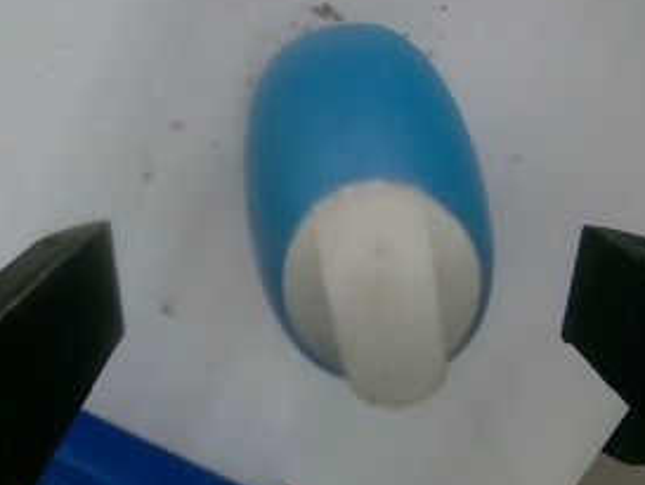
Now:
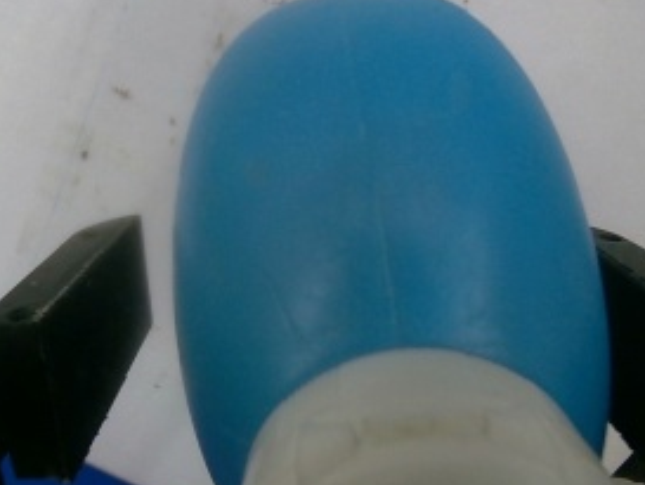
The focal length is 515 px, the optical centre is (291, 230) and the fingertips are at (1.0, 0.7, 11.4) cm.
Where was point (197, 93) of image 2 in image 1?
[237, 121]
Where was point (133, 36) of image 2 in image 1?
[184, 82]
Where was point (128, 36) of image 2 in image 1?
[181, 82]
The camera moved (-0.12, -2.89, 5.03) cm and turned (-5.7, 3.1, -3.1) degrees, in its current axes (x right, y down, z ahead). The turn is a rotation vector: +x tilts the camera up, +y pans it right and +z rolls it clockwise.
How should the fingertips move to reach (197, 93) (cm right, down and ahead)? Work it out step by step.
Match in image 1: (237, 121)
Lens distortion: small
Corrected for the turn = (237, 121) rotated by (5.7, -3.1, 3.1) degrees = (214, 62)
Shift in y = 62 - 93 = -31 px
Pixels from centre = 62 - 230 = -168 px
Depth = (focal length * move down - pixels from centre * move ahead) / shift = (515 * (-2.89) - (-168) * 5.03) / (-31) = (-1488.35 - (-845.04)) / (-31) = -643.31 / (-31) = 20.8 cm
Right of the camera = (x - centre x) * depth / focal length = (197 - 291) * 20.8 / 515 = -3.8 cm
Down from the camera = (y - centre y) * depth / focal length = (93 - 230) * 20.8 / 515 = -5.5 cm
From the fingertips = (right, down, depth) - fingertips = (-3.8, -5.5, 20.8) - (1.0, 0.7, 11.4) = (-4.8, -6.2, 9.4) cm
If I closed now, would that point be between the fingertips? no
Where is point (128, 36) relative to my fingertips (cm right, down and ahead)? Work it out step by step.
Match in image 1: (181, 82)
Lens distortion: small
Corrected for the turn = (181, 82) rotated by (5.7, -3.1, 3.1) degrees = (157, 15)
Shift in x = 157 - 128 = 29 px
Pixels from centre = 157 - 291 = -134 px
Depth = (focal length * move right - pixels from centre * move ahead) / shift = (515 * (-0.12) - (-134) * 5.03) / 29 = (-61.8 - (-674.02)) / 29 = 612.22 / 29 = 21.1 cm
Right of the camera = (x - centre x) * depth / focal length = (128 - 291) * 21.1 / 515 = -6.7 cm
Down from the camera = (y - centre y) * depth / focal length = (36 - 230) * 21.1 / 515 = -7.9 cm
From the fingertips = (right, down, depth) - fingertips = (-6.7, -7.9, 21.1) - (1.0, 0.7, 11.4) = (-7.7, -8.6, 9.7) cm
If I closed now, would that point be between the fingertips? no
